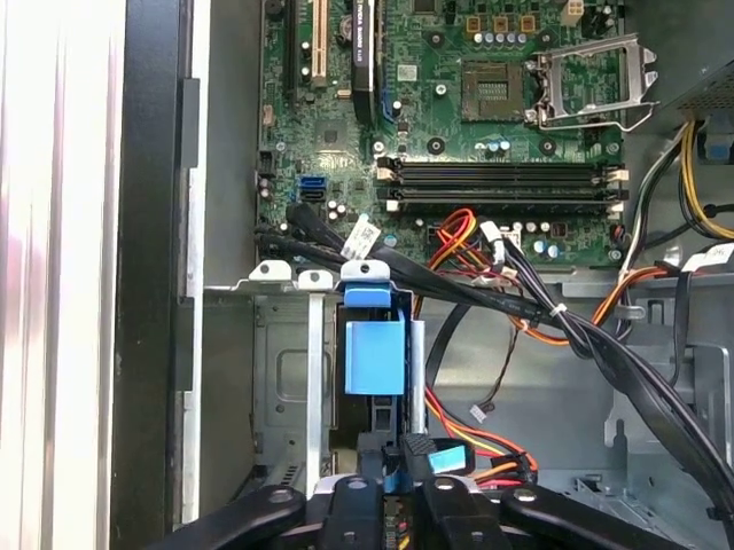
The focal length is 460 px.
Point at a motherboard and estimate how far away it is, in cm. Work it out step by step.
Pixel: (396, 102)
Endpoints: (260, 134), (621, 134)
Size in the image = 621 - 260 = 361 px
Physical size ≈ 24.3 cm
Distance from the camera = focal length × physical size / size in the image = 460 × 24.3 / 361 = 31.0 cm
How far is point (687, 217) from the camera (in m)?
0.282
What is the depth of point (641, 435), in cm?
25.4
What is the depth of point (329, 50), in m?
0.311
